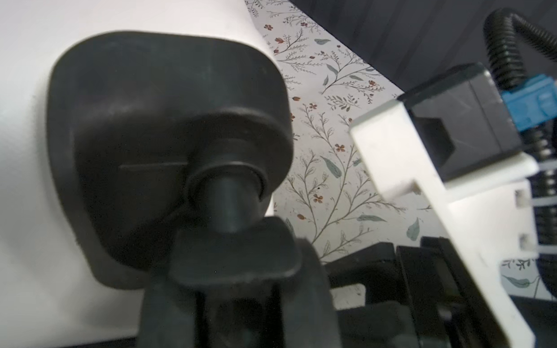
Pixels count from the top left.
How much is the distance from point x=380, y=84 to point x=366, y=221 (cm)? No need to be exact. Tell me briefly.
Going straight from point x=380, y=84 to point x=366, y=221 covers 25 centimetres.
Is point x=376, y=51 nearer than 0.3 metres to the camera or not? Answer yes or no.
No.
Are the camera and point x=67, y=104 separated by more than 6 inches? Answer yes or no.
No.
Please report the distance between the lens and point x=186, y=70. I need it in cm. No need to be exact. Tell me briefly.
In camera coordinates, point x=186, y=70 has a depth of 8 centimetres.
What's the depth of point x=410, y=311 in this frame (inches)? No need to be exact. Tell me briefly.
The z-distance from the camera to point x=410, y=311 is 5 inches.
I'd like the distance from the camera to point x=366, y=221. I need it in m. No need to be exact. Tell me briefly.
The distance from the camera to point x=366, y=221 is 0.36 metres.
